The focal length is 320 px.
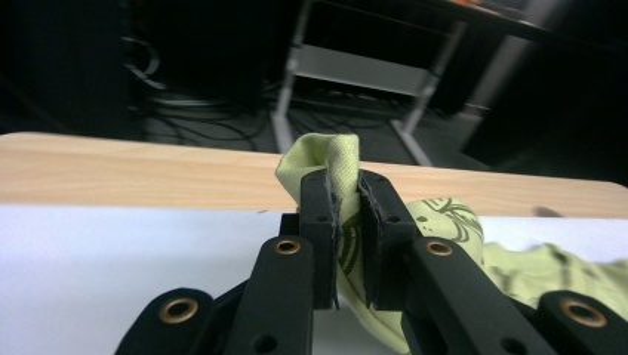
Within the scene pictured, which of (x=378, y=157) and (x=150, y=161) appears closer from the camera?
(x=150, y=161)

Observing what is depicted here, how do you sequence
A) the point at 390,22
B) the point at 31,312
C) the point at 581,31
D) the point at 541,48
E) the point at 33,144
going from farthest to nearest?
the point at 390,22 > the point at 541,48 > the point at 581,31 > the point at 33,144 > the point at 31,312

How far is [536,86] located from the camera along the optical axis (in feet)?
4.313

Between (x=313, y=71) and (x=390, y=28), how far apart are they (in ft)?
1.364

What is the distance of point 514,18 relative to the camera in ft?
3.719

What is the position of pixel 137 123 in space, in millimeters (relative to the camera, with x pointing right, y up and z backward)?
(-701, 216, -1266)

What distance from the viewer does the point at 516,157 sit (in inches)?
55.14

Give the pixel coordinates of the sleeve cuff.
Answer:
(329, 159)

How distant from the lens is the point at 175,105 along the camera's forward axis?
149.4 centimetres

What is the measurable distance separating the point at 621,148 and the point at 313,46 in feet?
4.020

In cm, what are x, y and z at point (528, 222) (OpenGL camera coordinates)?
(21.4, -4.5, -31.9)

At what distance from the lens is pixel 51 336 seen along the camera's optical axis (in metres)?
0.145

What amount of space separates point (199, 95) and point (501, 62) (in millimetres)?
1915

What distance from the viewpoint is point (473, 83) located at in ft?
7.086

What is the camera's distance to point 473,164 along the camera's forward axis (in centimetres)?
171.5

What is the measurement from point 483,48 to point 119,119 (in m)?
2.035

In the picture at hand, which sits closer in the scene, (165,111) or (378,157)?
(165,111)

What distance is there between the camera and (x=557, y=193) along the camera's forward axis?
0.431 meters
